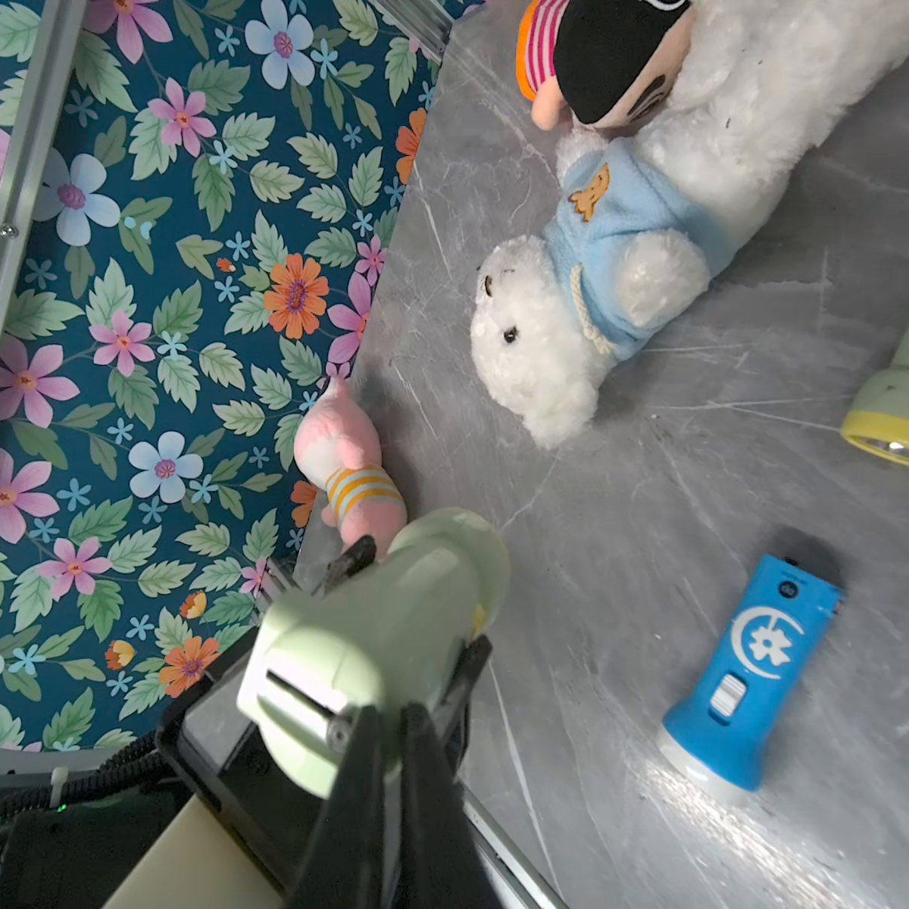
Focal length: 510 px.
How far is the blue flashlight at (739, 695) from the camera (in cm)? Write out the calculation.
Actual span ≈ 11.0 cm
Endpoints: (699, 777), (802, 570)
Span in the image = √((802 − 699)² + (777 − 570)²) = 231 px
Distance from the camera = focal length × actual span / span in the image = 510 × 11.0 / 231 = 24.3 cm
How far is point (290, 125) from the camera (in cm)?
61.8
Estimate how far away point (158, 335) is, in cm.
58.6
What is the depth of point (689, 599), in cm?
31.4
